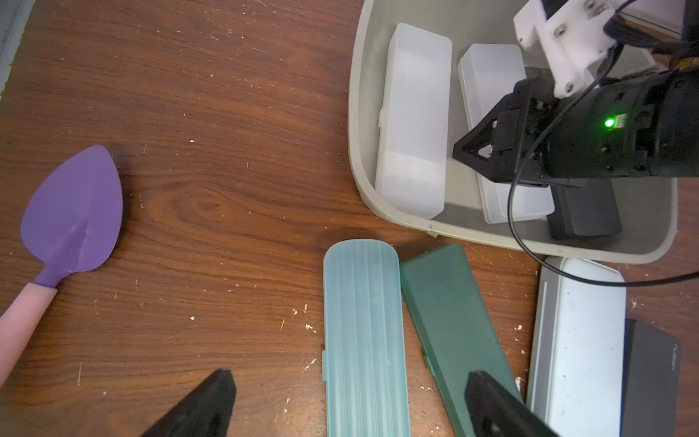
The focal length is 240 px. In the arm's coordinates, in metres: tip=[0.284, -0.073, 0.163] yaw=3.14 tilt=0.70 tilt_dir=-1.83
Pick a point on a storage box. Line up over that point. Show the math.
Storage box: pixel (355, 152)
Where the gripper would land: (317, 317)
Error right in the image ≈ 0.024 m
Error up in the image ≈ 0.132 m
Image right, in the arm's axes = (cos(yaw), sin(yaw)) = (cos(3.14), sin(3.14)) = (-1.000, 0.002)
Image up, in the arm's axes = (-sin(yaw), cos(yaw)) = (-0.002, -1.000)
Move = error right * image right + error up * image up = 0.024 * (-1.000, 0.002) + 0.132 * (-0.002, -1.000) = (-0.024, -0.132) m
New position = tip + move = (0.284, -0.073) + (-0.024, -0.132) = (0.260, -0.205) m
Length of the move = sqrt((-0.024)^2 + (-0.132)^2) = 0.134 m
Lined up already (within 0.02 m)? 0.134 >= 0.02, so no
